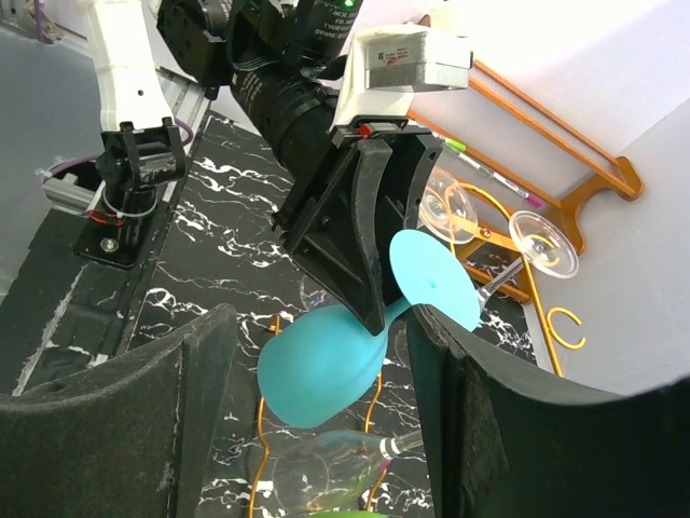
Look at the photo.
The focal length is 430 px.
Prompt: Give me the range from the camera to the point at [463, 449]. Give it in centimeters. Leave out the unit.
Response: 9.2

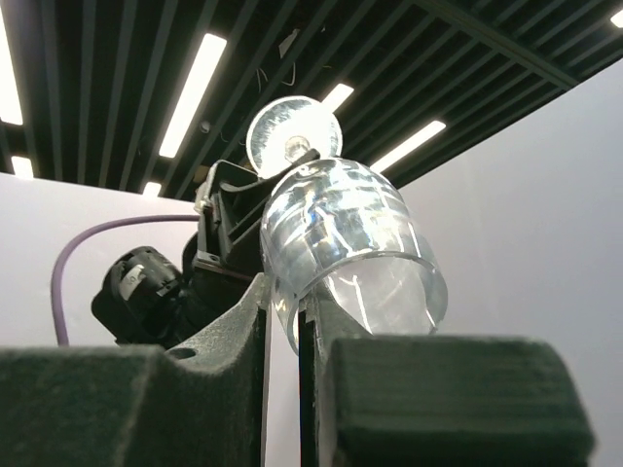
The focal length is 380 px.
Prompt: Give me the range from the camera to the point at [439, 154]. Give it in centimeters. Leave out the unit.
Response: 295.8

